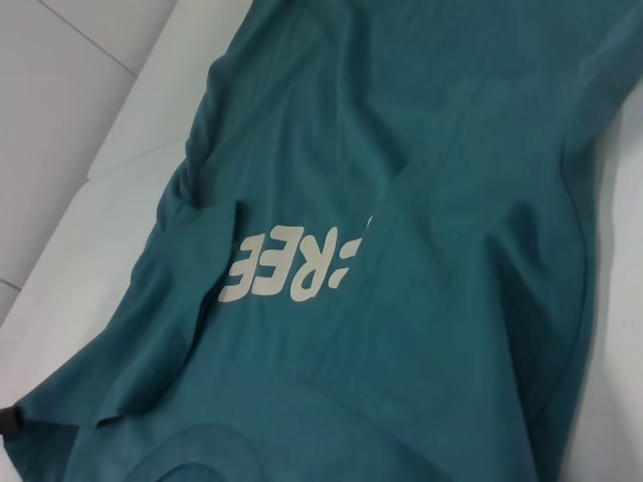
**Which one is closer up, point (167,164) or point (486,314)?**
Point (486,314)

**Point (297,376) and the shirt at (422,132): distance?**
6.3 in

**Please report the distance between the lens and point (297,376).**
13.1 in

**Estimate the camera's range to point (397,245).**
12.7 in

**Does point (200,39) appear closer to the camera than the shirt at (422,132) in this picture? Write 1 for yes and 0 for no.**
0

**Give me the range from the camera to point (554,444).**
8.9 in

**How far off is point (505,421) from whoever took this picture?**
8.7 in

